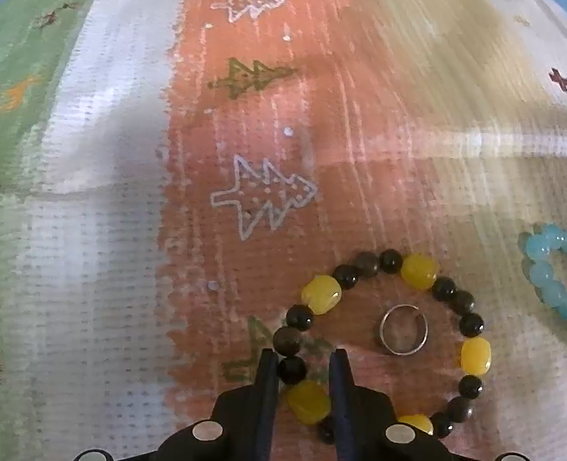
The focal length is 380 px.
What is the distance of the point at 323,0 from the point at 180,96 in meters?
0.112

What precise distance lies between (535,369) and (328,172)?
0.119m

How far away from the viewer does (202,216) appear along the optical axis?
0.144 m

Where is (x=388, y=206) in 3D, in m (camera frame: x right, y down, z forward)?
(0.042, -0.010, 0.148)

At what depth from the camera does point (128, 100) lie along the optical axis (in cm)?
16.6

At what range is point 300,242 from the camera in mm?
142

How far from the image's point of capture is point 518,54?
0.185 m

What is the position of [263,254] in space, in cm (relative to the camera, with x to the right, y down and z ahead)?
(-0.7, 0.9, 14.0)

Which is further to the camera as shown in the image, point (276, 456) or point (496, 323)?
point (496, 323)

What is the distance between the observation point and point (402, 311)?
5.19 inches

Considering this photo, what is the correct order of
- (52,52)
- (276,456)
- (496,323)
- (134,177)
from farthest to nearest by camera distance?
(52,52) → (134,177) → (496,323) → (276,456)

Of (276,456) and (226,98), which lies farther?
(226,98)

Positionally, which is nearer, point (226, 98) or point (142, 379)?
point (142, 379)

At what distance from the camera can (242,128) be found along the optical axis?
15.9cm

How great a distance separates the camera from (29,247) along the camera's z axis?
0.436 feet

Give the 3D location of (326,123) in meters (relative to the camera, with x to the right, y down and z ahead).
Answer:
(0.018, -0.047, 0.161)

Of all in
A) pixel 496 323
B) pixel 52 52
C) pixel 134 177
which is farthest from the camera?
pixel 52 52

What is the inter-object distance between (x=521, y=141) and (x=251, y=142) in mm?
131

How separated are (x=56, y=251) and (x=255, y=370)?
0.305 ft

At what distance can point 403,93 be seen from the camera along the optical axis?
0.168 meters

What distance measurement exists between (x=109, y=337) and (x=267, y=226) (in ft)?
0.239

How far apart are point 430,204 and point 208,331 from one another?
0.101 metres

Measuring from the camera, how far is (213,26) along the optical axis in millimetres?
189
